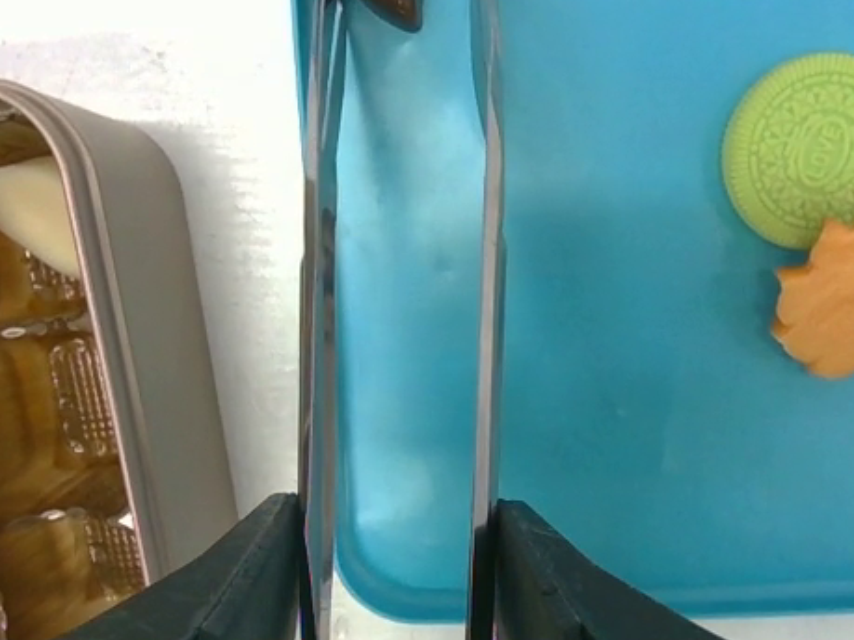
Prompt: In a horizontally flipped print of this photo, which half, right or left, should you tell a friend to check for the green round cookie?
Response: Left

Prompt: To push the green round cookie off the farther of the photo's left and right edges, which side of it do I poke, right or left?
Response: Right

